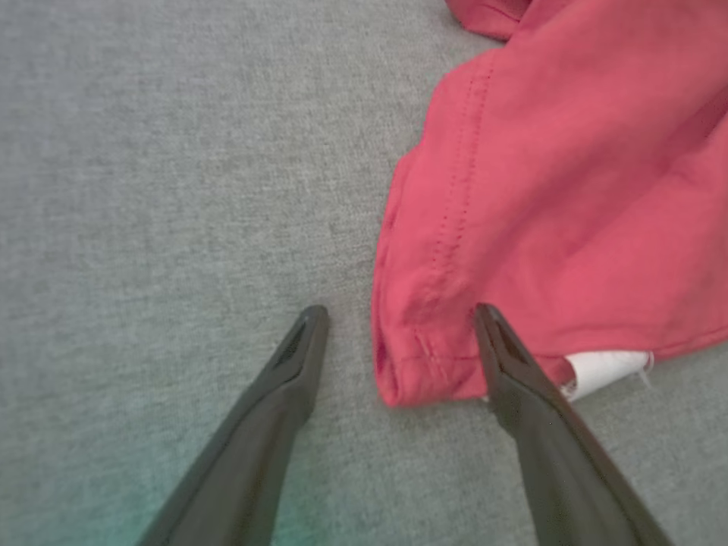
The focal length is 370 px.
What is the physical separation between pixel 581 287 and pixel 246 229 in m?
0.098

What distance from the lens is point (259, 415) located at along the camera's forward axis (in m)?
0.070

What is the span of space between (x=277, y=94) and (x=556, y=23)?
94mm

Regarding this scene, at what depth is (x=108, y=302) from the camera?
0.284 feet

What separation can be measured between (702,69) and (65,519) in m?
0.222

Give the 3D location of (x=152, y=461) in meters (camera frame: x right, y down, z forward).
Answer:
(-0.044, 0.039, 0.078)

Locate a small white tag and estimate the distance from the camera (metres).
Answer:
(605, 370), 0.098 metres

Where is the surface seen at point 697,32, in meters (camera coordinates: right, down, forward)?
(0.123, -0.090, 0.123)

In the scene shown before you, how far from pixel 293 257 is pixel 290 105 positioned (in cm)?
4.8

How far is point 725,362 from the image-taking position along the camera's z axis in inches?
4.67

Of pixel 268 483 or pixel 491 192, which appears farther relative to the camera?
pixel 491 192

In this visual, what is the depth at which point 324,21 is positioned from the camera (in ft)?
0.423

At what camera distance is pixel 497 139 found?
0.358 ft

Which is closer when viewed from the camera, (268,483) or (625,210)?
(268,483)

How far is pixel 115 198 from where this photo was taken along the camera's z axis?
95 millimetres

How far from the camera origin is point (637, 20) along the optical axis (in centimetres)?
11.8

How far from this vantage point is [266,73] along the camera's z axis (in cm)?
11.6

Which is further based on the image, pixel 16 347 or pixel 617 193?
pixel 617 193
